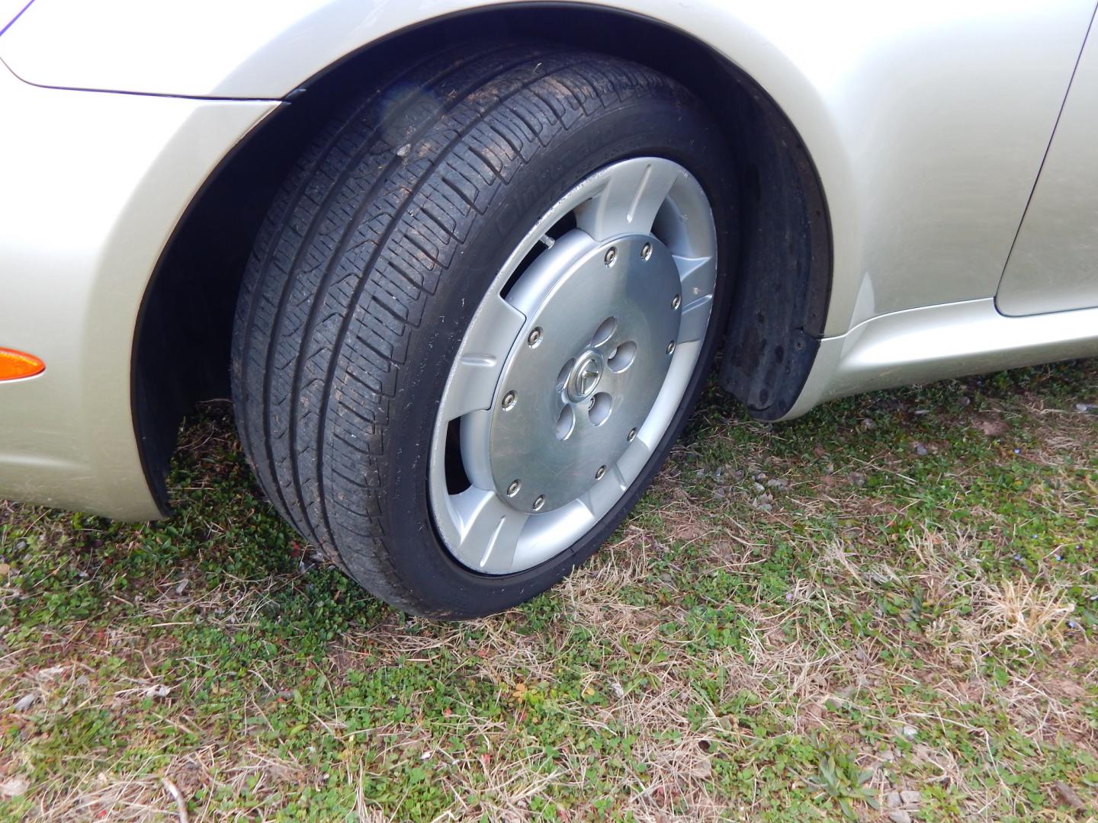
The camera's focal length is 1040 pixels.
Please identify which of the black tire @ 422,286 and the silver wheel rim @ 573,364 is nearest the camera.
the black tire
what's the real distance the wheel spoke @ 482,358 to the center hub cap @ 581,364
15.7 cm
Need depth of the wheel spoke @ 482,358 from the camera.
103.4 cm
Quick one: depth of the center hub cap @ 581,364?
115.4 cm
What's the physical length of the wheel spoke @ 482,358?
12.8 cm
